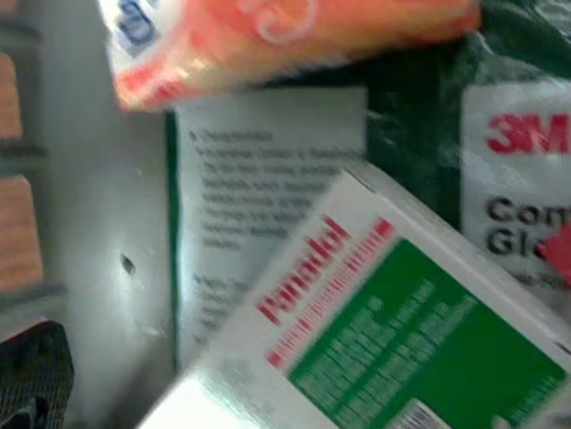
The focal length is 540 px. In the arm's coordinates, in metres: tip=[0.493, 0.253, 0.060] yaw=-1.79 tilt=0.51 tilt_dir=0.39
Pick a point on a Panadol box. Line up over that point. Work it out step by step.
Panadol box: pixel (386, 355)
Spot straight below the gripper: (313, 353)
Error right in the image: about 0.013 m
Error up in the image: about 0.002 m
Image right, in the arm's axes = (cos(yaw), sin(yaw)) = (cos(-1.79), sin(-1.79)) = (-0.217, -0.976)
Image up, in the arm's axes = (-sin(yaw), cos(yaw)) = (0.976, -0.217)
Move = error right * image right + error up * image up = 0.013 * (-0.217, -0.976) + 0.002 * (0.976, -0.217) = (-0.001, -0.013) m
Goal = tip + move = (0.493, 0.253) + (-0.001, -0.013) = (0.492, 0.240) m
Distance to move = sqrt((-0.001)^2 + (-0.013)^2) = 0.013 m
Already lined up (within 0.02 m)? 0.013 < 0.02, so yes
